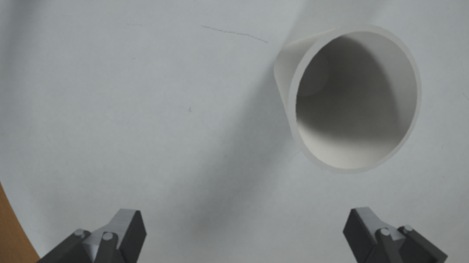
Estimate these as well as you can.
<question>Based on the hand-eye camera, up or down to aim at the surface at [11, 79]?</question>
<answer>Up.</answer>
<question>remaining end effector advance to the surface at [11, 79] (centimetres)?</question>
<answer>9.8 cm.</answer>
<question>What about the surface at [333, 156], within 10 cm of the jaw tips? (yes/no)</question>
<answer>Yes.</answer>
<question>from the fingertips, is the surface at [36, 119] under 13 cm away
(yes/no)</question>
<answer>No.</answer>
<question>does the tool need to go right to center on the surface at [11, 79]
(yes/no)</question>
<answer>No.</answer>
